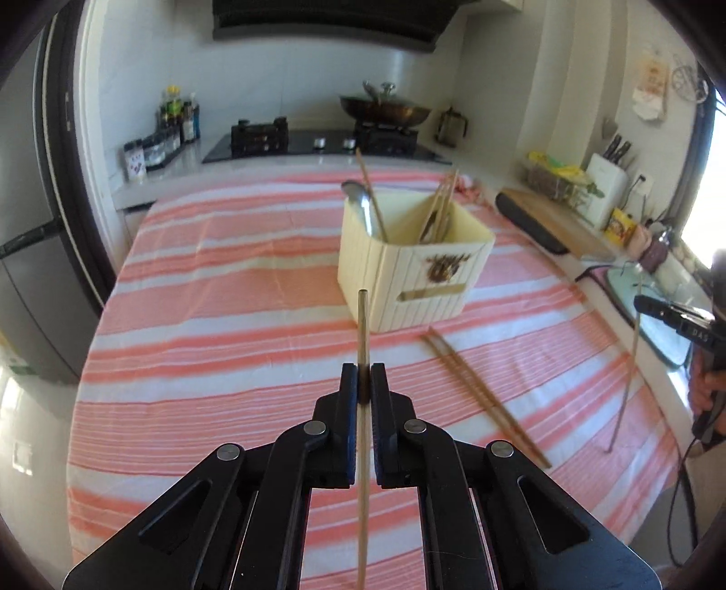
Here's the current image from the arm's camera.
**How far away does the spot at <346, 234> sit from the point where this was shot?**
33.0 cm

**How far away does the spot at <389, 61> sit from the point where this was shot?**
87.7 cm

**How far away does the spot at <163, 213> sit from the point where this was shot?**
49.3 cm

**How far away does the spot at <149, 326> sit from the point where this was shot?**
29.0 cm

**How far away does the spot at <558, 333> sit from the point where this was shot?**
37.9 cm

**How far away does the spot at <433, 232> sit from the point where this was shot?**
36.9 cm

